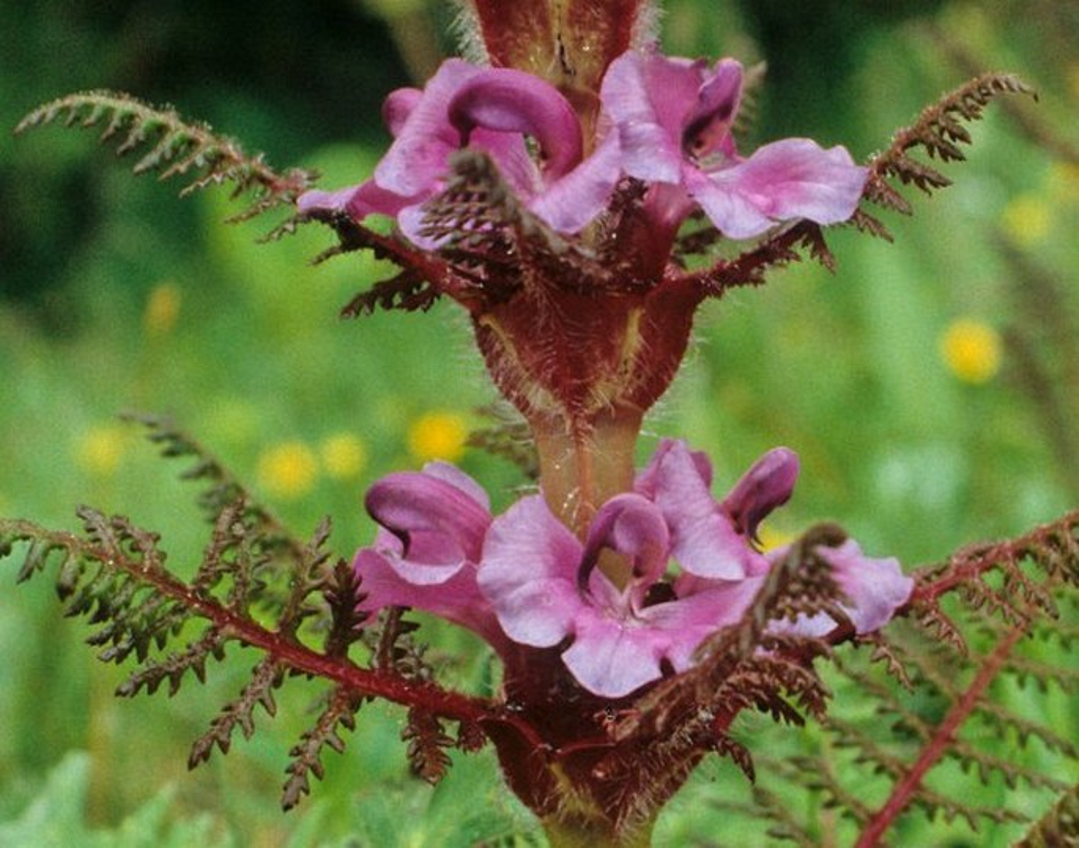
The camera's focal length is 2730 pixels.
Q1. gripper aperture needed for the red stem at pixel (x=309, y=656)? Measure in cm.
A1. about 0.2 centimeters

Q2. The lower flower cluster at pixel (x=582, y=577) is bigger or the pink petal at pixel (x=780, y=188) is bigger?
A2. the lower flower cluster

Q3. What's the camera depth reading for the upper flower cluster at pixel (x=626, y=144)? Measure in cm.
A3. about 22.5 centimeters

Q4. length the upper flower cluster at pixel (x=626, y=144) please
Measure in cm.
A4. about 4.7 centimeters

